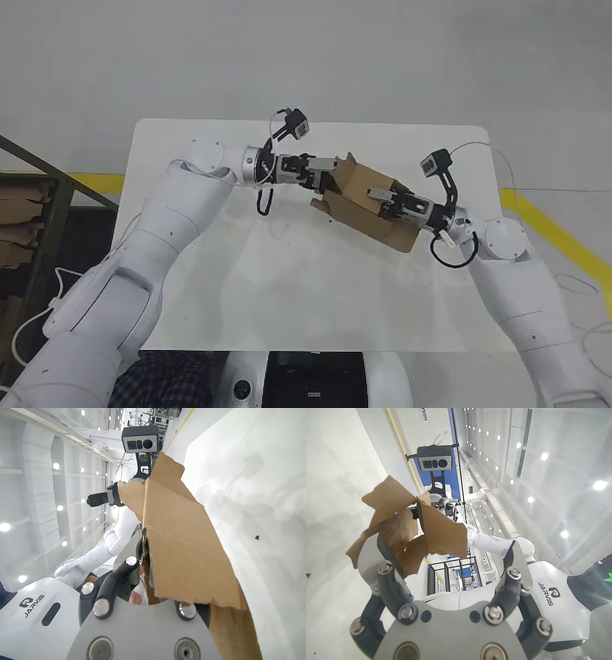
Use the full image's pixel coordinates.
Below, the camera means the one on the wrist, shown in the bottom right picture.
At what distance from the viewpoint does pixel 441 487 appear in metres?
0.306

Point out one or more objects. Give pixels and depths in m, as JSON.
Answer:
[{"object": "carton", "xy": [439, 532], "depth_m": 0.121}]

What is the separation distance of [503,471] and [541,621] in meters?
6.728

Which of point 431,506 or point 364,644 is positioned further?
point 431,506

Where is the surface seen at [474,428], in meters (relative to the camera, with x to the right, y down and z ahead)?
(1.278, -6.143, 6.175)

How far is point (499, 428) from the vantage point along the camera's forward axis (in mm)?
4824

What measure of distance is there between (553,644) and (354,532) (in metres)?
0.641

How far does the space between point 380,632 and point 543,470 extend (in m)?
5.296

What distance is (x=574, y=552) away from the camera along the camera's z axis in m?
3.386

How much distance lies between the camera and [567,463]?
9.613 feet

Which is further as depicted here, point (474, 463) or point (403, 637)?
point (474, 463)

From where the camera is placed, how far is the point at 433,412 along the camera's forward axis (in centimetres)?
199.2

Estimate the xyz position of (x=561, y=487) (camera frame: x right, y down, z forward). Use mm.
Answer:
(3376, -1491, 3288)

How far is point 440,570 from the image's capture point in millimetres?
3338

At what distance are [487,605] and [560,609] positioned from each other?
1.407 feet

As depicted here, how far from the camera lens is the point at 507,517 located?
5.660 metres

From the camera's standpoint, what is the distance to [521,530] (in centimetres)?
517.5

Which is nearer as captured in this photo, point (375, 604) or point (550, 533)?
point (375, 604)
